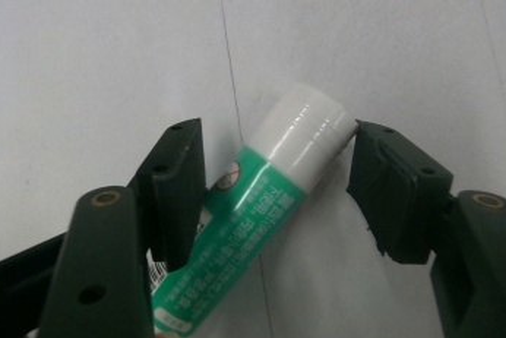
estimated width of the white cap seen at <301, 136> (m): 0.024
